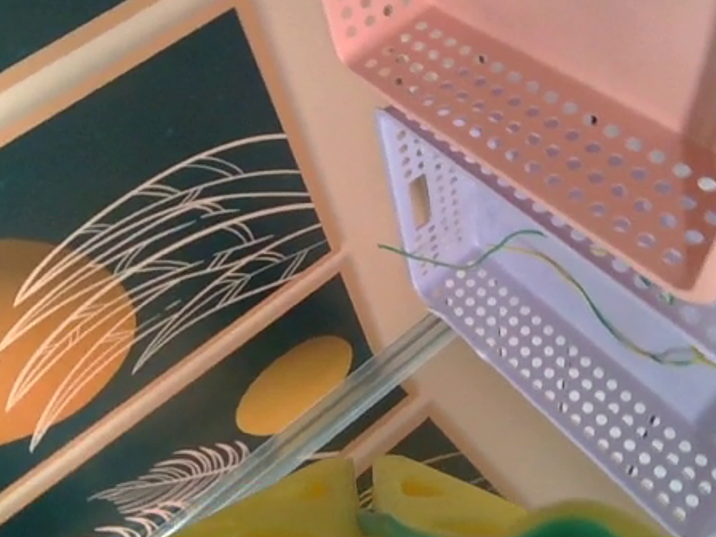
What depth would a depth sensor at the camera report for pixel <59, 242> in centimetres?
49.3
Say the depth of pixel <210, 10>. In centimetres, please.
45.6
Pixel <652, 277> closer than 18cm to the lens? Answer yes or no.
No
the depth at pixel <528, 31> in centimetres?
38.9
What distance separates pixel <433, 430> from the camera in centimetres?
87.1
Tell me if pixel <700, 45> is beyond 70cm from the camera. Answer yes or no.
No
